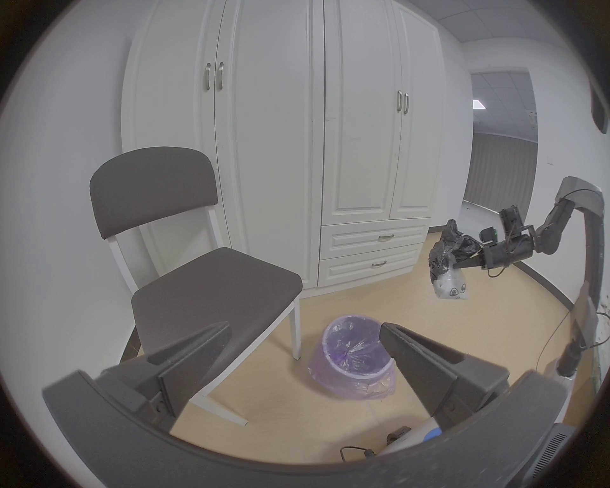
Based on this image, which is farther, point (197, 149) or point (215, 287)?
point (197, 149)

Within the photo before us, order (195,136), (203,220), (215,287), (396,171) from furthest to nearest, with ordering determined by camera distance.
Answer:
(396,171)
(203,220)
(195,136)
(215,287)

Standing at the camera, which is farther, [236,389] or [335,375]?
[236,389]

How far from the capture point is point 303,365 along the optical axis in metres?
0.583

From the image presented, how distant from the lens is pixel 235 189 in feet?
1.883

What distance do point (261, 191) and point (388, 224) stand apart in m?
0.676

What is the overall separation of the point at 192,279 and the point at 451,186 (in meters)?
2.607

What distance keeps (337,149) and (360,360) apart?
2.553 ft

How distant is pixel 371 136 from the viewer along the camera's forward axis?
60.7 cm

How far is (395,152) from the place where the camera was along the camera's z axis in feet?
2.194

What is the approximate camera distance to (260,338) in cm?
33.4

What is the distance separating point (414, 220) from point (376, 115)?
637 millimetres

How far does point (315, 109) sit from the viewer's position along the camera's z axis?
1.674 feet

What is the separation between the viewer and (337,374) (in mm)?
374

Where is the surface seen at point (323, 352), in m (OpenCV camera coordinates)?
(0.056, 0.311, 0.426)

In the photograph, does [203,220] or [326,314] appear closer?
[203,220]

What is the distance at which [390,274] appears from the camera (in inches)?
41.95

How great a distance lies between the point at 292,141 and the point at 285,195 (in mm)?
211

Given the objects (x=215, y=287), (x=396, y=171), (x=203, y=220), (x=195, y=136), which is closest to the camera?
(x=215, y=287)

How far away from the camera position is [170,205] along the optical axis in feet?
1.283

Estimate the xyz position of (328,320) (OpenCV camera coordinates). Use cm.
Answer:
(12.3, 38.9, 79.7)

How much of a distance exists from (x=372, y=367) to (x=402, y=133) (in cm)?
97.7

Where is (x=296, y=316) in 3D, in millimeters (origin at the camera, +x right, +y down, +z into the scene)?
(-25, 218, 476)
